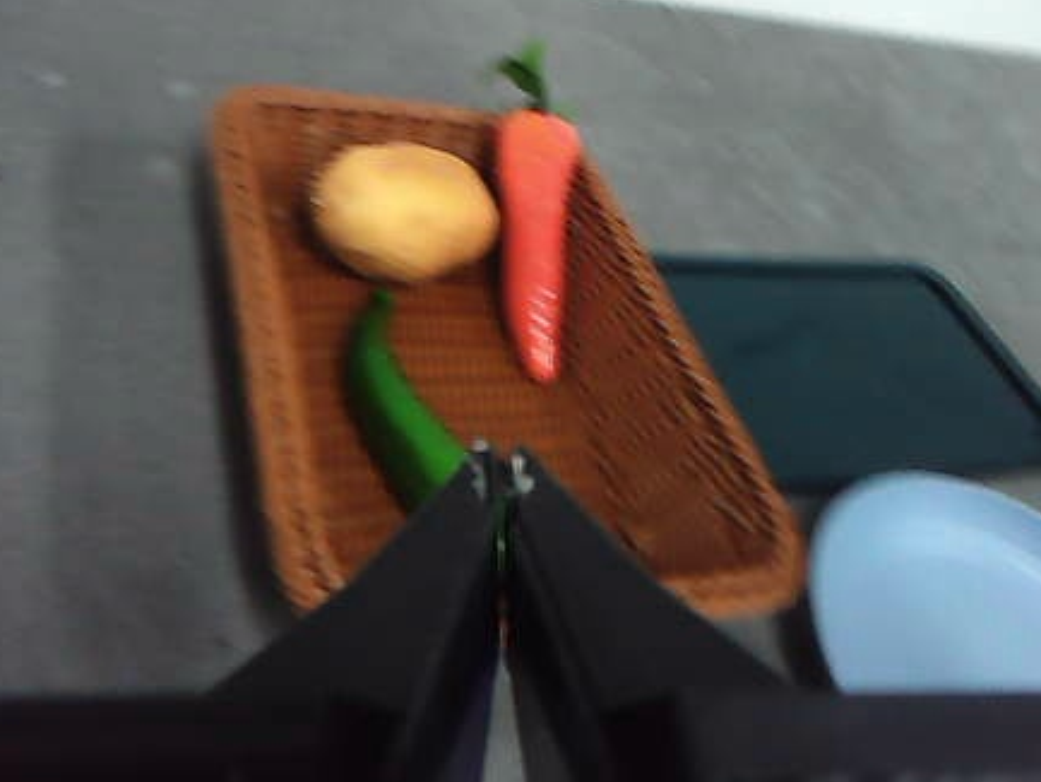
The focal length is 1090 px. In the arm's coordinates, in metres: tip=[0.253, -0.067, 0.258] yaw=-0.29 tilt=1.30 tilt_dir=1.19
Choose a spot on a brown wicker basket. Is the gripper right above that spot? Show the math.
Brown wicker basket: at (275, 386)
Spot straight below the gripper: below the picture
Error right in the picture ≈ -0.028 m
Error up in the picture ≈ 0.190 m
Picture right, in the arm's axes = (cos(yaw), sin(yaw)) = (cos(-0.29), sin(-0.29)) = (0.958, -0.286)
Picture up, in the arm's axes = (-sin(yaw), cos(yaw)) = (0.286, 0.958)
Move = error right × picture right + error up × picture up = -0.028 × (0.958, -0.286) + 0.190 × (0.286, 0.958) = (0.028, 0.190) m
New position = tip + move = (0.253, -0.067) + (0.028, 0.190) = (0.281, 0.123) m
Distance to move = √(0.028² + 0.190²) = 0.192 m
Lined up (within 0.02 m)? 0.192 ≥ 0.02, so no
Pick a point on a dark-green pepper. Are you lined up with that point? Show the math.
Dark-green pepper: at (397, 405)
Spot straight below the gripper: below the picture
Error right in the picture ≈ 0.021 m
Error up in the picture ≈ 0.217 m
Picture right, in the arm's axes = (cos(yaw), sin(yaw)) = (cos(-0.29), sin(-0.29)) = (0.958, -0.286)
Picture up, in the arm's axes = (-sin(yaw), cos(yaw)) = (0.286, 0.958)
Move = error right × picture right + error up × picture up = 0.021 × (0.958, -0.286) + 0.217 × (0.286, 0.958) = (0.082, 0.202) m
New position = tip + move = (0.253, -0.067) + (0.082, 0.202) = (0.335, 0.135) m
Distance to move = √(0.082² + 0.202²) = 0.218 m
Lined up (within 0.02 m)? 0.218 ≥ 0.02, so no
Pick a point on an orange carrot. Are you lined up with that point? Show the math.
Orange carrot: at (532, 237)
Spot straight below the gripper: below the picture
Error right in the picture ≈ 0.073 m
Error up in the picture ≈ 0.328 m
Picture right, in the arm's axes = (cos(yaw), sin(yaw)) = (cos(-0.29), sin(-0.29)) = (0.958, -0.286)
Picture up, in the arm's axes = (-sin(yaw), cos(yaw)) = (0.286, 0.958)
Move = error right × picture right + error up × picture up = 0.073 × (0.958, -0.286) + 0.328 × (0.286, 0.958) = (0.164, 0.293) m
New position = tip + move = (0.253, -0.067) + (0.164, 0.293) = (0.417, 0.226) m
Distance to move = √(0.164² + 0.293²) = 0.336 m
Lined up (within 0.02 m)? 0.336 ≥ 0.02, so no
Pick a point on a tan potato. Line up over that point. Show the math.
Tan potato: at (405, 212)
Spot straight below the gripper: below the picture
Error right in the picture ≈ 0.010 m
Error up in the picture ≈ 0.303 m
Picture right, in the arm's axes = (cos(yaw), sin(yaw)) = (cos(-0.29), sin(-0.29)) = (0.958, -0.286)
Picture up, in the arm's axes = (-sin(yaw), cos(yaw)) = (0.286, 0.958)
Move = error right × picture right + error up × picture up = 0.010 × (0.958, -0.286) + 0.303 × (0.286, 0.958) = (0.096, 0.287) m
New position = tip + move = (0.253, -0.067) + (0.096, 0.287) = (0.349, 0.220) m
Distance to move = √(0.096² + 0.287²) = 0.303 m
Lined up before the move (within 0.02 m)? 0.303 ≥ 0.02, so no
